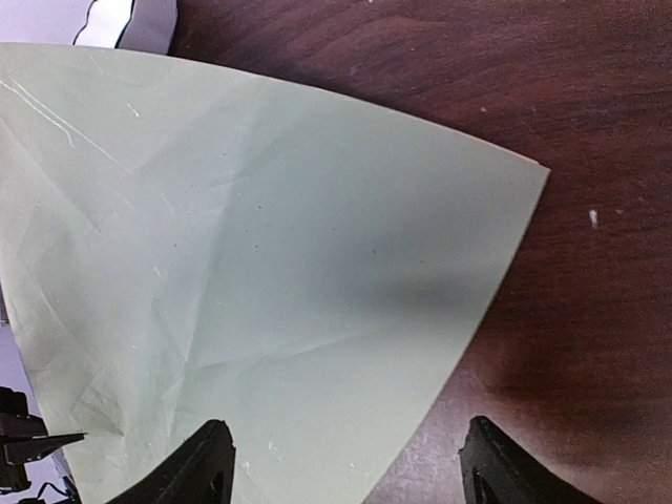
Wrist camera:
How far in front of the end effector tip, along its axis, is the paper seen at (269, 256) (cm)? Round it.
8
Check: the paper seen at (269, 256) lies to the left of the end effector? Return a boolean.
True
